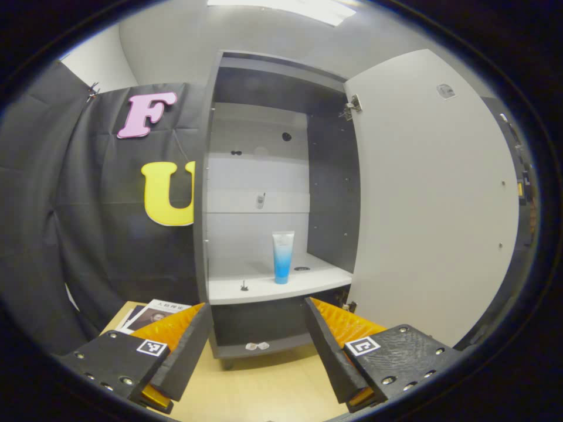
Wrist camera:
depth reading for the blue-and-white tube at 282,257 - 42cm.
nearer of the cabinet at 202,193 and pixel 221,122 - The cabinet at 202,193.
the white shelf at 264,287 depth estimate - 40cm.
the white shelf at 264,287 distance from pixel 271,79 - 62cm.
